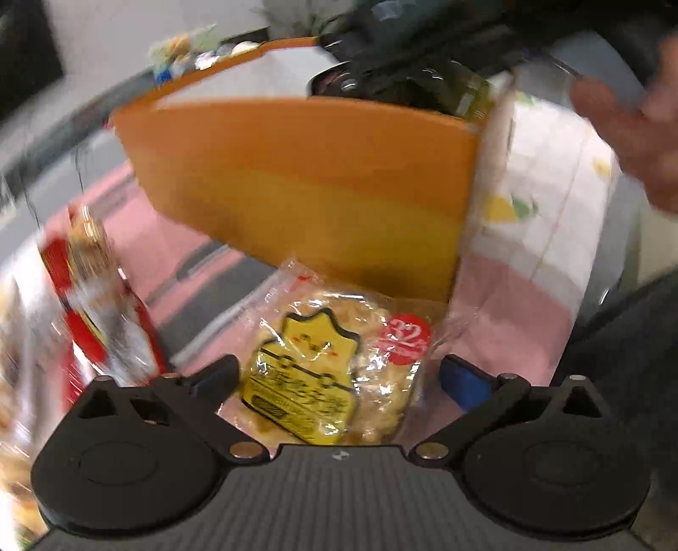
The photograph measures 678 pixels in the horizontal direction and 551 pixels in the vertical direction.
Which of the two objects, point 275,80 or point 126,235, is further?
point 275,80

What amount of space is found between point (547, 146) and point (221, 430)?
1.145 ft

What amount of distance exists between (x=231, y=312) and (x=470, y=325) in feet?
0.402

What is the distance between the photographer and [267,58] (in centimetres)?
26.7

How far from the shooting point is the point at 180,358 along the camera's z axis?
14.8 cm

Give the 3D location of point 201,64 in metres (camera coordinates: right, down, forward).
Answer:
(-0.691, -1.100, 1.188)

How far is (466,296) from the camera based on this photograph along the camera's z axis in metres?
0.152

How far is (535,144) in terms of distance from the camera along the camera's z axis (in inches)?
9.87

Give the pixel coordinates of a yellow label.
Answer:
[314, 339]

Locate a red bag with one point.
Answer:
(98, 305)

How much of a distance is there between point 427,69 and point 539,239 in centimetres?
12.2

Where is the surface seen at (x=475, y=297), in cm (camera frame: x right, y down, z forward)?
(6.9, 0.7, 15.1)

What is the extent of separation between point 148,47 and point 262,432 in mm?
1791

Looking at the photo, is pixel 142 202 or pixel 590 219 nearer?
pixel 590 219

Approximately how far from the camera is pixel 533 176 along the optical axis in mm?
214

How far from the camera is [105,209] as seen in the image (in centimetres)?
27.5

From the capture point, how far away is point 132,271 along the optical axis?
197 mm

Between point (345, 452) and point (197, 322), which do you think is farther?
point (197, 322)

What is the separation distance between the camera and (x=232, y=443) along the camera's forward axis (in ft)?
0.205

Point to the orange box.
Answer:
(297, 182)
